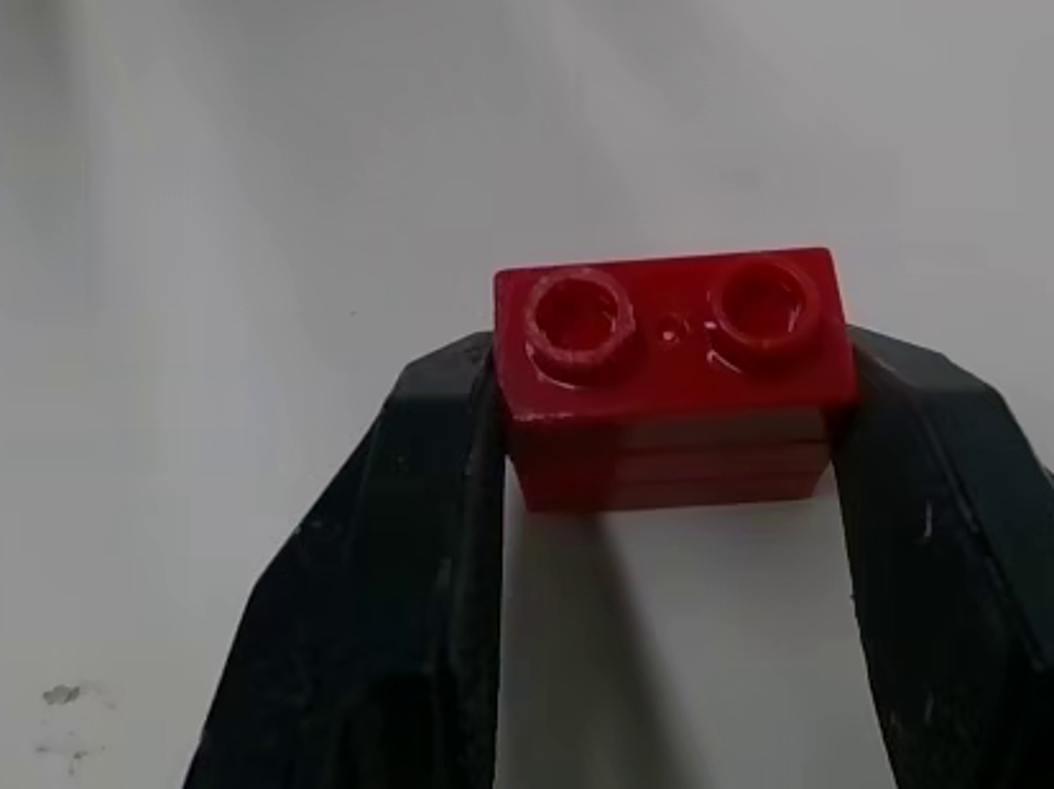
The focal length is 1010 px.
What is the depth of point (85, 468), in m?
0.13
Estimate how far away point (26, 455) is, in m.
0.13
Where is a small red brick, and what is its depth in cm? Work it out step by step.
Pixel: (669, 371)
Endpoints: (503, 394), (855, 370)
Span in the image = sqrt((855 - 503)^2 + (394 - 370)^2) = 353 px
Real span ≈ 3.0 cm
Distance from the camera = focal length * real span / span in the image = 1010 * 3.0 / 353 = 8.6 cm
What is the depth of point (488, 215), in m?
0.14
